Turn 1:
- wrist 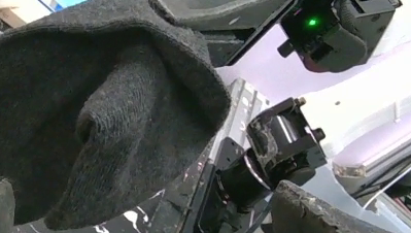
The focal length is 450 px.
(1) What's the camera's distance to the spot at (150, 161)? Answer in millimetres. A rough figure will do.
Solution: 161
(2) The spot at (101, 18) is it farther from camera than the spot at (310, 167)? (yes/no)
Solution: no
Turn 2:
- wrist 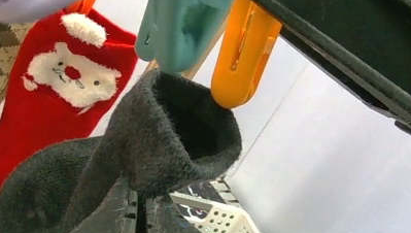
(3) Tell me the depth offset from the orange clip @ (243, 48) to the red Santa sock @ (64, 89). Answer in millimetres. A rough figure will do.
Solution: 157
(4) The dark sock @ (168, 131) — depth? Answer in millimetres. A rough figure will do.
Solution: 127
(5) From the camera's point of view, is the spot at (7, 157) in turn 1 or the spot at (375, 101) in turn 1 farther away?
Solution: spot at (375, 101) in turn 1
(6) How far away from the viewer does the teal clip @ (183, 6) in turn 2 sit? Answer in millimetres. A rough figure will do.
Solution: 113
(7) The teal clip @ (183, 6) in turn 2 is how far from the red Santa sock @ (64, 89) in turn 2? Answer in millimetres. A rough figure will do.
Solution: 220
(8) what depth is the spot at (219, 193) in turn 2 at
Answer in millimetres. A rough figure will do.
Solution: 952
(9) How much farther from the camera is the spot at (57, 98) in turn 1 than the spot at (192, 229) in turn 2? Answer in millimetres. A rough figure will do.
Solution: 57
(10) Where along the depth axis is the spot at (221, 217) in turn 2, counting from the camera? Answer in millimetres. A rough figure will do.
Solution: 726
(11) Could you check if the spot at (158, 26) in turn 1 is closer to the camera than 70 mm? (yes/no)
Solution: no
